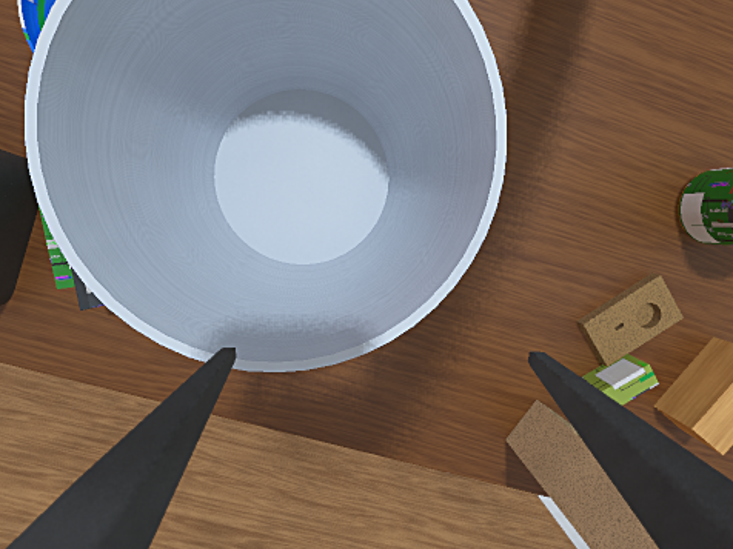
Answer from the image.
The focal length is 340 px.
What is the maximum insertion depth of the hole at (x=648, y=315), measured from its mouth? approx. 8 mm
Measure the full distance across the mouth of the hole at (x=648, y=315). approx. 26 mm
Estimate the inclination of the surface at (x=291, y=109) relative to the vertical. approx. 90°
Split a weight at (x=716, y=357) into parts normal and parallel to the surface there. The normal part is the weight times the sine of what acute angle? approx. 0°
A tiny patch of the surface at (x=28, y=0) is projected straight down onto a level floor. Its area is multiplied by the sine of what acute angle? approx. 15°
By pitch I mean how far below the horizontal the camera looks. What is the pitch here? approx. 78°
